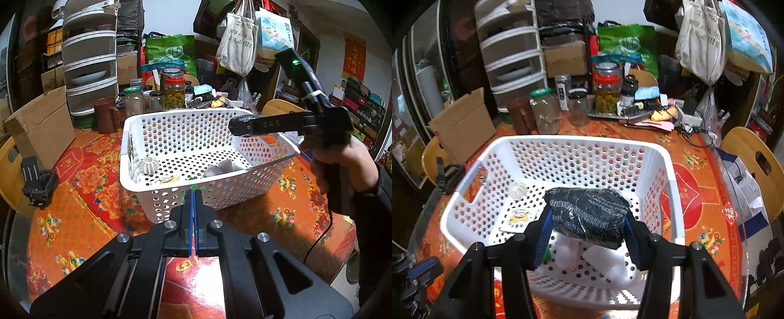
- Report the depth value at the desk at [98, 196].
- 271 millimeters
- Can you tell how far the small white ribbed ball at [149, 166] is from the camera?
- 321 millimeters
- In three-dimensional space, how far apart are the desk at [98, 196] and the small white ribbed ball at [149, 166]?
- 138 millimeters
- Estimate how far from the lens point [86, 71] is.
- 410 millimeters
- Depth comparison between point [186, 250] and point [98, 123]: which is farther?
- point [98, 123]
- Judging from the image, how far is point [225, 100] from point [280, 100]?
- 342 millimeters
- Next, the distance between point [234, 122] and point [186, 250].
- 210 millimeters
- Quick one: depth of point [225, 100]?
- 719 millimeters
